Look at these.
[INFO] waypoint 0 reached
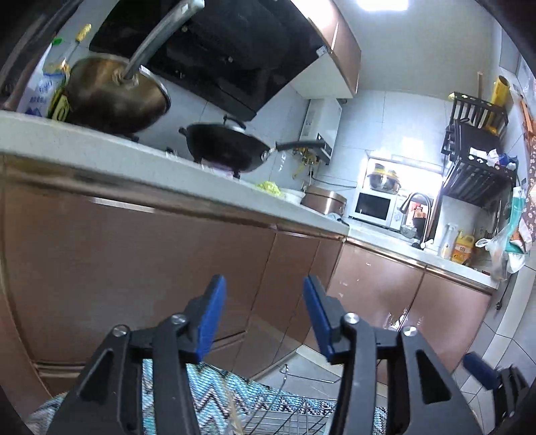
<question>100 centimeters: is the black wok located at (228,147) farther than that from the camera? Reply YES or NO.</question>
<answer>NO</answer>
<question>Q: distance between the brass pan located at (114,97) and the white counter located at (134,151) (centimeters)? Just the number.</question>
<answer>23.4</answer>
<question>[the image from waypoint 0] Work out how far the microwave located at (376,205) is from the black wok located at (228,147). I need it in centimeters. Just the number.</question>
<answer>122.1</answer>
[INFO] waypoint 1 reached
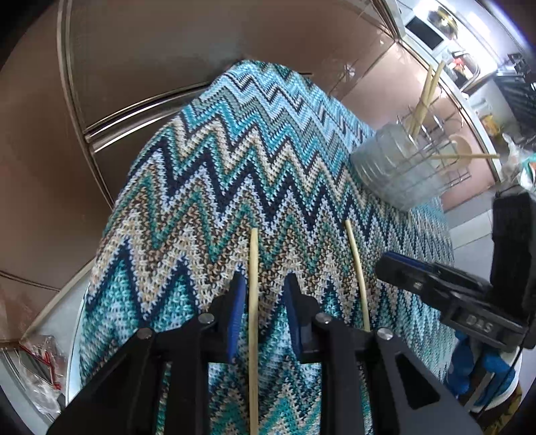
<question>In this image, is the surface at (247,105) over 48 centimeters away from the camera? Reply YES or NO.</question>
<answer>NO</answer>
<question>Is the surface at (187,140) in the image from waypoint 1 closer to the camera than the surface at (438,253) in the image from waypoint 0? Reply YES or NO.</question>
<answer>YES</answer>
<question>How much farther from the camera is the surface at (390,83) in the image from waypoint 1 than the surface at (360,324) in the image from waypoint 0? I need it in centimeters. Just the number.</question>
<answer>62.9</answer>
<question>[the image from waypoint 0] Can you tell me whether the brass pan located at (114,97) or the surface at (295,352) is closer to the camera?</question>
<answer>brass pan located at (114,97)</answer>
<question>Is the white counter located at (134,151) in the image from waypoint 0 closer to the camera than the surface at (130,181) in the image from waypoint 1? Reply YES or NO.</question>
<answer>NO</answer>
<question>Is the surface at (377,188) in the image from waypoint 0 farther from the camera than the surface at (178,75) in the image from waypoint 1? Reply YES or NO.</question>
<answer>YES</answer>
